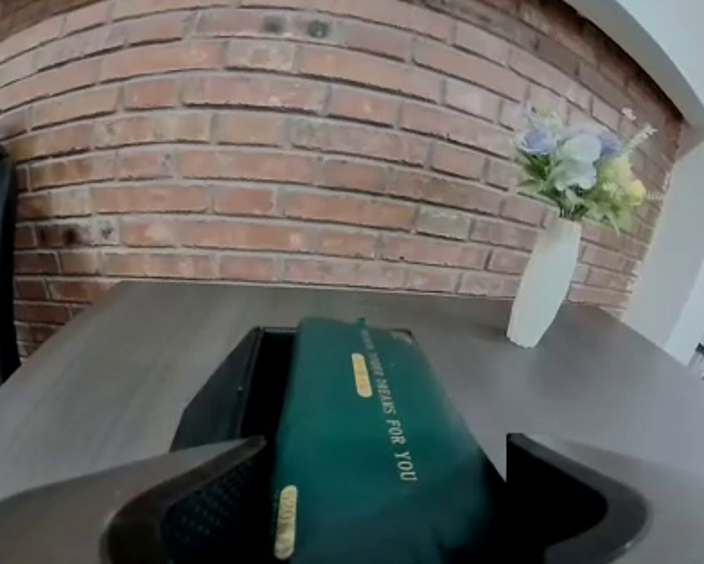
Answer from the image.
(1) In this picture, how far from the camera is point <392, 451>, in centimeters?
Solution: It's roughly 8.6 cm from the lens.
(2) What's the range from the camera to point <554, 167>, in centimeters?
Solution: Close to 26.4 cm.
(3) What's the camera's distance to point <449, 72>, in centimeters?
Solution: About 39.6 cm from the camera.
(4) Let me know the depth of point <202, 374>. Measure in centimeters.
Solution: Its depth is about 27.1 cm.
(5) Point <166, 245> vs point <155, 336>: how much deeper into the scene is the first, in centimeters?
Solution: by 13.2 cm
